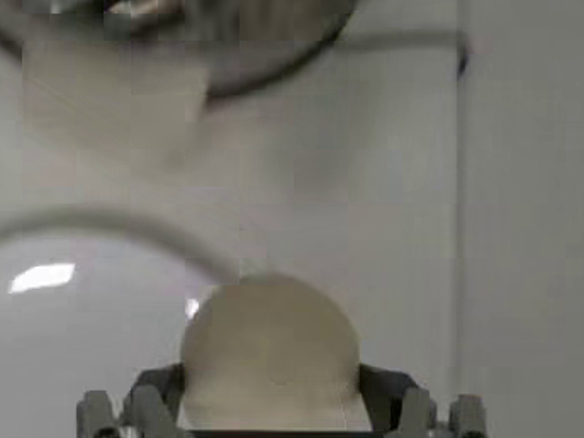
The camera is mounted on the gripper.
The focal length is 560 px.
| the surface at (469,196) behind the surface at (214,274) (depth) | 9.4 centimeters |
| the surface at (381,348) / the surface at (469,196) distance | 17.2 centimeters |
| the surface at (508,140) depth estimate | 51.1 centimeters |
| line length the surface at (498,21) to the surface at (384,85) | 12.1 centimeters |
